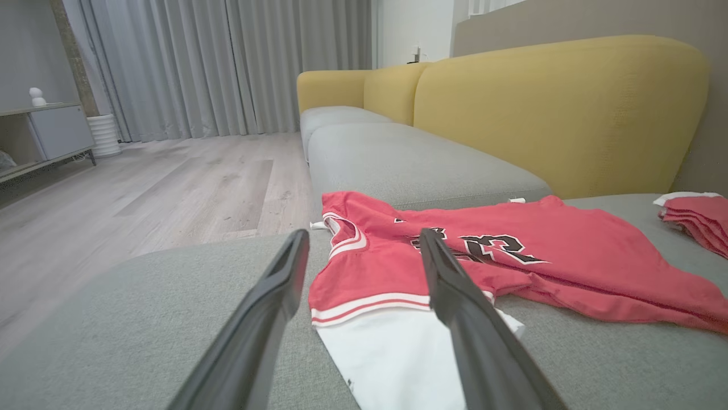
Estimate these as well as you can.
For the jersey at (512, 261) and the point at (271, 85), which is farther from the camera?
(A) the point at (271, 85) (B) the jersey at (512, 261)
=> (A)
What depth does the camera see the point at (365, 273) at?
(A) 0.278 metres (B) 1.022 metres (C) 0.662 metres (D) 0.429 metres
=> (A)
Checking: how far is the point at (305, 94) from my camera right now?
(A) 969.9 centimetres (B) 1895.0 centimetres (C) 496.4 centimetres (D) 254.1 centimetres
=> (D)
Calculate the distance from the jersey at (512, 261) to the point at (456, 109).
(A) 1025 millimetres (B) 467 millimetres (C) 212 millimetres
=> (A)
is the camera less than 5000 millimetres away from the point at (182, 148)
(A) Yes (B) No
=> (A)
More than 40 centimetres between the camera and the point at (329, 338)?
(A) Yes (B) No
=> (B)
